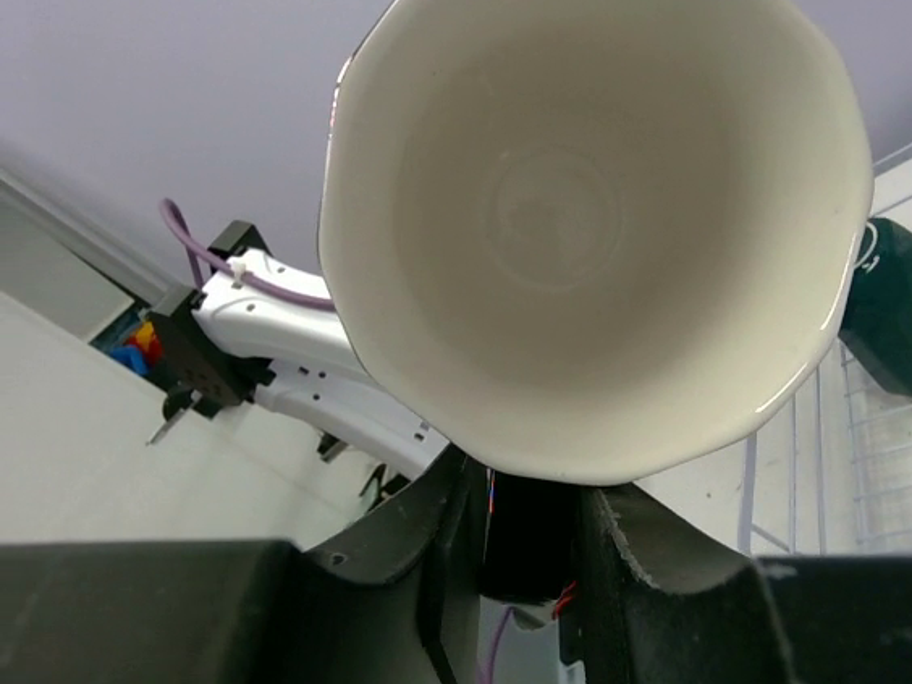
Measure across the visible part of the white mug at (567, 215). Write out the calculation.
Real size ≈ 8.1 cm
Edges: (320, 215), (865, 215)
Size in pixels = 865 − 320 = 545 px
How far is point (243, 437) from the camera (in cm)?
262.9
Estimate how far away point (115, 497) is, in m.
2.232
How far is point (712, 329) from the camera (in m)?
0.115
